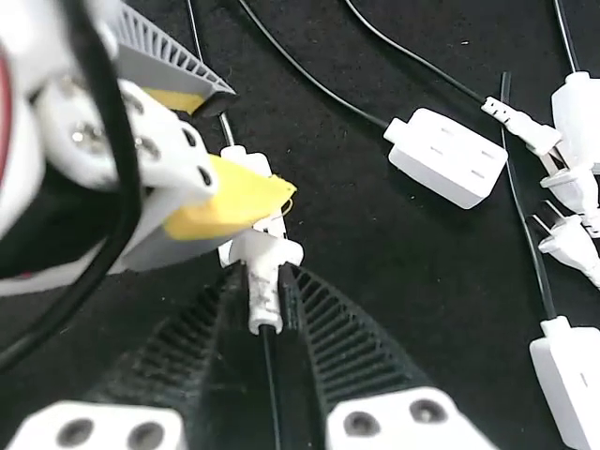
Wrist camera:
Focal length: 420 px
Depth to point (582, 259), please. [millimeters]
Around 208 mm
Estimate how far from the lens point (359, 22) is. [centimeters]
Around 23.6 cm
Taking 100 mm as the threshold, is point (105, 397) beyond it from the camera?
Nope
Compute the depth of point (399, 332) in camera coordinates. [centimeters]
Around 20.0 cm
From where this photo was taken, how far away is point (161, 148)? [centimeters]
Around 8.2 cm
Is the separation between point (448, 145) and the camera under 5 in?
Nope
